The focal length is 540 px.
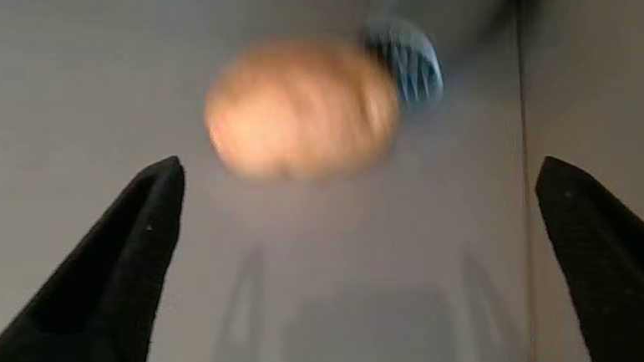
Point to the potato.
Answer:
[302, 108]

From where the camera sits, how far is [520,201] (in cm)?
30.1

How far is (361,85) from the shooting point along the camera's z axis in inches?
11.48

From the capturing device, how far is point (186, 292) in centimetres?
26.7

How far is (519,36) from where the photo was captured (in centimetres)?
37.6

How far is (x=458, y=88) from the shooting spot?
35.0 cm

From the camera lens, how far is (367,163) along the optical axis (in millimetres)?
311

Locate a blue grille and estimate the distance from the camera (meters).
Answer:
(417, 67), 0.303 meters

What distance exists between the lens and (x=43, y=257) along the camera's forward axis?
0.268 meters

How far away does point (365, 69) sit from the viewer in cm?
29.5
